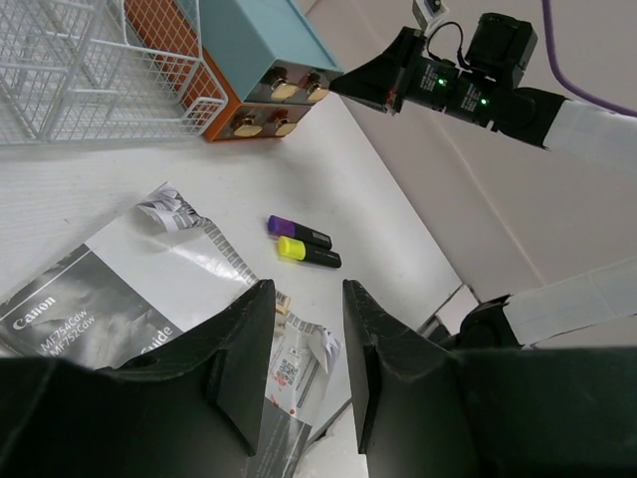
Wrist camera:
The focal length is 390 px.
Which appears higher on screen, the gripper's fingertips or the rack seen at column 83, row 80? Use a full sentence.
In the photo, the rack seen at column 83, row 80 appears higher than the gripper's fingertips.
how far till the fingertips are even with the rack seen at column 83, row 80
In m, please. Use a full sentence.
In the pointing direction, the distance still to close between the jaws and the rack seen at column 83, row 80 is 0.321 meters.
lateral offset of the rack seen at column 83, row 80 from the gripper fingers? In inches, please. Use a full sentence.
To line the gripper up with the rack seen at column 83, row 80, it needs to move 9.9 inches to the left.
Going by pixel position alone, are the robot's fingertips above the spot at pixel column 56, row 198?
No.
